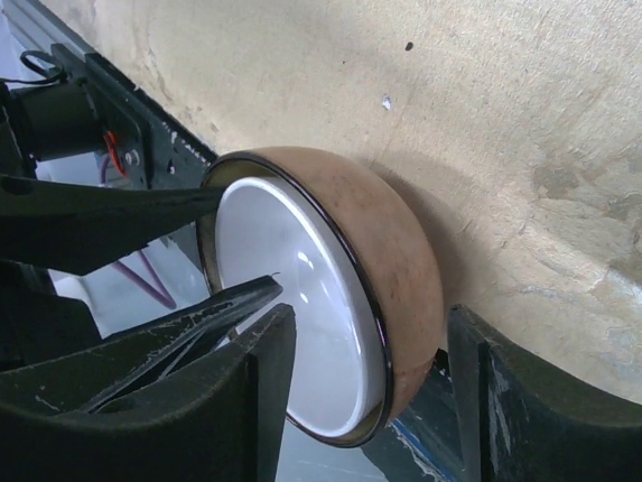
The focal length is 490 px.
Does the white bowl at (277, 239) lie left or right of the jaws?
left
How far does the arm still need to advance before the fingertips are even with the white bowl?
2.4 inches
